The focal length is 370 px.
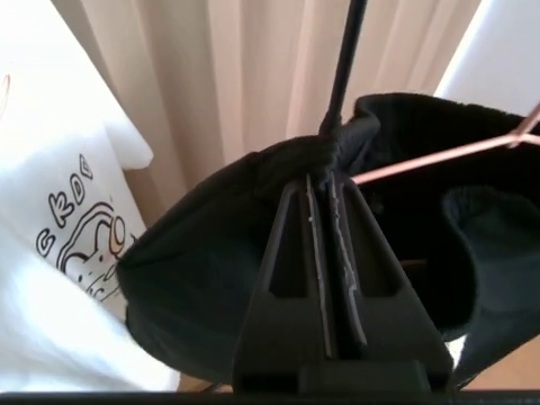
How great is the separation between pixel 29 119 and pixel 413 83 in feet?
3.400

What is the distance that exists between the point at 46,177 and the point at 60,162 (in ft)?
0.086

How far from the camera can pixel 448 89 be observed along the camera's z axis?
1197 mm

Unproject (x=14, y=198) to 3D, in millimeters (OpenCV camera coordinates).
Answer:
(-228, -4, 339)

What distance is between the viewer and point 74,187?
0.425 metres

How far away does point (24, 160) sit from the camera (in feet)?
1.146

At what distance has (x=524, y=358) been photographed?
4.031 ft

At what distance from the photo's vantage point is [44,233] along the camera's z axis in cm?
38.4

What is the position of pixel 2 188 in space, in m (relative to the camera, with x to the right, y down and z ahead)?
(-0.228, -0.012, 0.325)

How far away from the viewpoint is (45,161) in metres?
0.376

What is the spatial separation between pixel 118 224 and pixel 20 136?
0.207 m

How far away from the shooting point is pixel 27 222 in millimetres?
358

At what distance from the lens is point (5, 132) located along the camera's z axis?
0.324 m

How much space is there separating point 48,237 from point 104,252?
111 millimetres

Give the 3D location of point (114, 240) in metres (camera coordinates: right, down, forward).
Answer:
(-0.215, 0.052, 0.522)

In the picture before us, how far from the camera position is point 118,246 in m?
0.534
